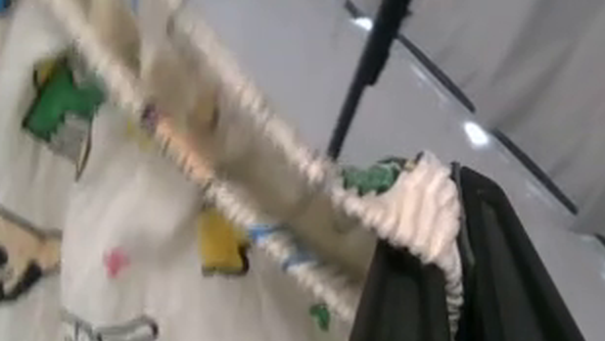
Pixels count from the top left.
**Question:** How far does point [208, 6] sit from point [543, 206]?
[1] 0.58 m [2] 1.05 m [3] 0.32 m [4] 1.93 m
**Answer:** [2] 1.05 m

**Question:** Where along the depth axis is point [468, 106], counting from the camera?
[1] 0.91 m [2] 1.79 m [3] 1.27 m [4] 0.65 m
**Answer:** [2] 1.79 m

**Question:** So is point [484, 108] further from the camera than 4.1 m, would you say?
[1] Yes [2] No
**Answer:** [2] No

